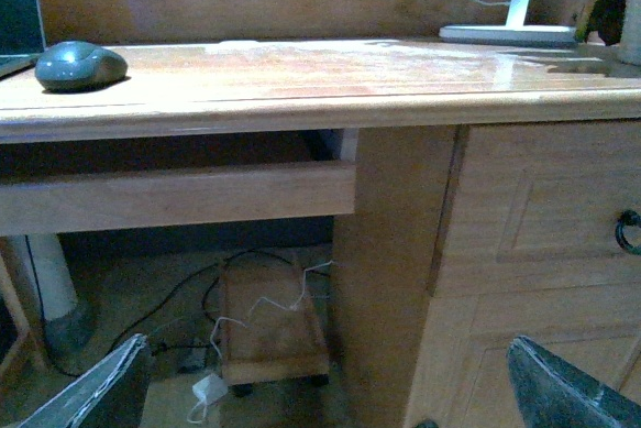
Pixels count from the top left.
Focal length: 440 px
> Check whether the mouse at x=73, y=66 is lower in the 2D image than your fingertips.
No.
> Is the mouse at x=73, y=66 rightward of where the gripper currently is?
no
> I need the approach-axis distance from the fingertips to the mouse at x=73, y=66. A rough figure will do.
Close to 0.32 m.
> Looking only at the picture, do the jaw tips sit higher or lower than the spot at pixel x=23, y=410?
In the picture, the jaw tips appear higher than the spot at pixel x=23, y=410.
